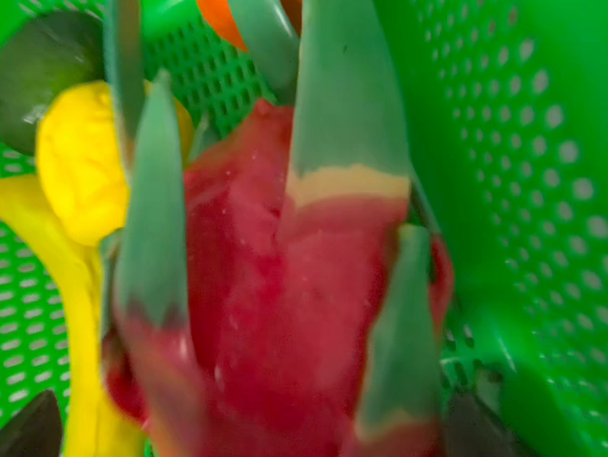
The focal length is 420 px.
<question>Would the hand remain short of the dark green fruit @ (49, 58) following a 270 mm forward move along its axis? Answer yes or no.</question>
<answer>No.</answer>
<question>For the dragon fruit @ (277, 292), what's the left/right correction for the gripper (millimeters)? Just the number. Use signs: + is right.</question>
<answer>5</answer>
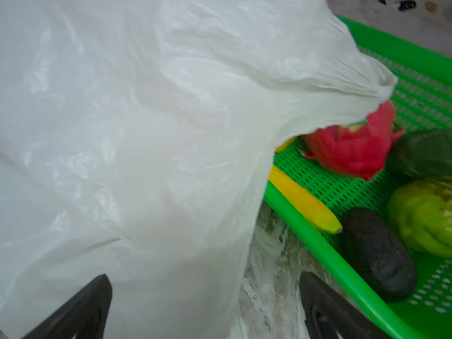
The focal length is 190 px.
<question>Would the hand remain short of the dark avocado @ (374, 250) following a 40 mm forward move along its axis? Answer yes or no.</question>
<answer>Yes.</answer>
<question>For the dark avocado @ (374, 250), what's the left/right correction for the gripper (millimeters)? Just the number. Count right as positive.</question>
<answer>160</answer>
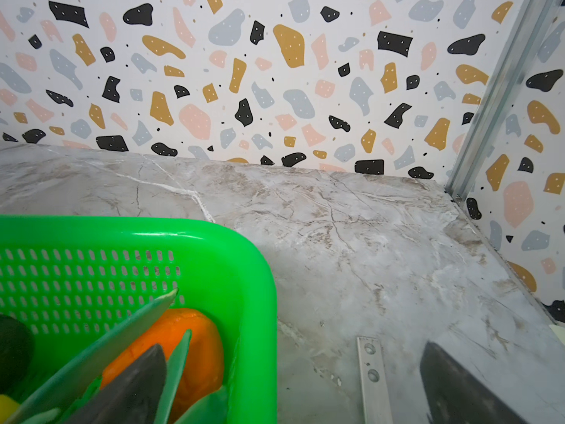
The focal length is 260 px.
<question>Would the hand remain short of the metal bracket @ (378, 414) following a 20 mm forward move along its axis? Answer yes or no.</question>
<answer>Yes.</answer>
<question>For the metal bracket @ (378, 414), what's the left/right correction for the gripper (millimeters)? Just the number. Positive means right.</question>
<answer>57</answer>
